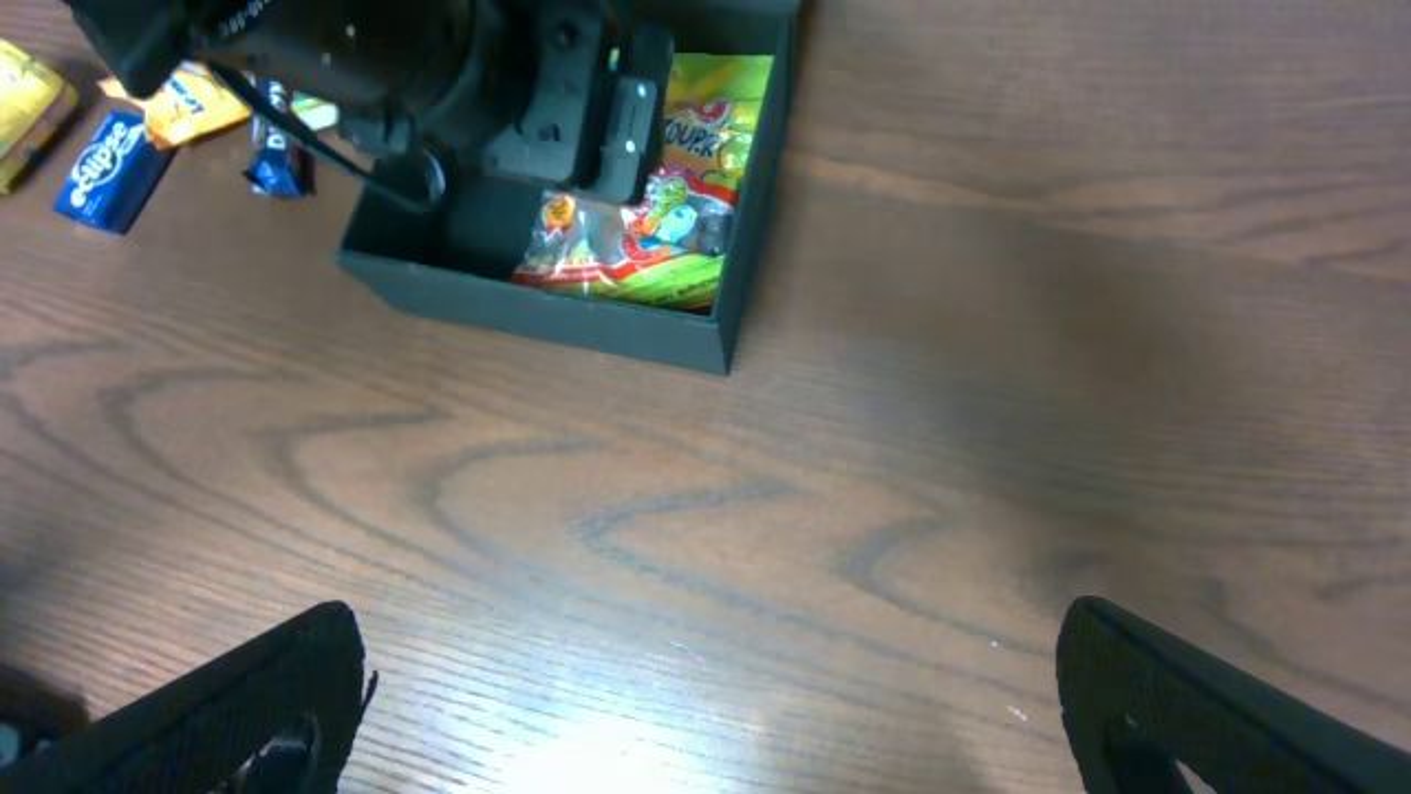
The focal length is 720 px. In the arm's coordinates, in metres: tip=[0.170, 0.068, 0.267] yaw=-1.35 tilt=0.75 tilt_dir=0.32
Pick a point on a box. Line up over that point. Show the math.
Box: pixel (477, 243)
Where the gripper would land: (750, 636)
Offset right in the image ≈ -0.163 m
Offset up in the image ≈ 0.225 m
Image right, in the arm's axes = (cos(yaw), sin(yaw)) = (cos(-1.35), sin(-1.35)) = (0.219, -0.976)
Image up, in the arm's axes = (-sin(yaw), cos(yaw)) = (0.976, 0.219)
Move = offset right * image right + offset up * image up = -0.163 * (0.219, -0.976) + 0.225 * (0.976, 0.219) = (0.184, 0.208) m
Target = tip + move = (0.170, 0.068) + (0.184, 0.208) = (0.354, 0.276) m
Distance to move = sqrt(0.184^2 + 0.208^2) = 0.278 m
Lined up before the move (within 0.02 m)? 0.278 >= 0.02, so no
